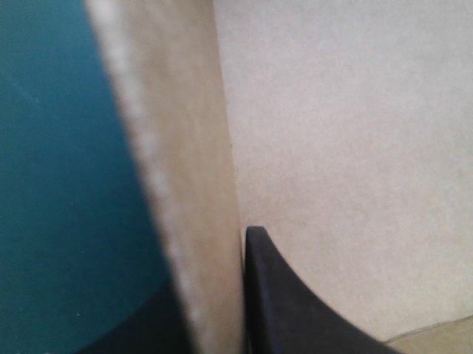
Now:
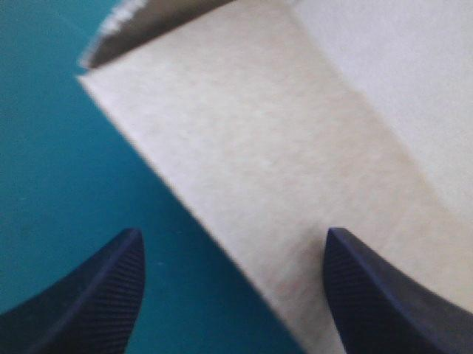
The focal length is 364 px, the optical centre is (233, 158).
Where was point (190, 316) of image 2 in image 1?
out of view
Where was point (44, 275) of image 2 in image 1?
out of view
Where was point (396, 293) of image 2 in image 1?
on the gripper
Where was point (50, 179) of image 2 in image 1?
out of view
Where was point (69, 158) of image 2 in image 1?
out of view
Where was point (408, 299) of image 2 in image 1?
on the gripper
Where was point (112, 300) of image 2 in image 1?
on the gripper
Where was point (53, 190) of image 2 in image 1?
out of view
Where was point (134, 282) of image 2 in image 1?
on the gripper
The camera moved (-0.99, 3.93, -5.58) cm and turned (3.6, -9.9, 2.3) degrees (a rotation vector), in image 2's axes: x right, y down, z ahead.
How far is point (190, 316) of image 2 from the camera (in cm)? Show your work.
Match in image 1: out of view, so can't triangulate
Depth by eye ~ 23.5 cm
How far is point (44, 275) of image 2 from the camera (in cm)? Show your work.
Match in image 1: out of view, so can't triangulate
Depth by eye ~ 23.7 cm
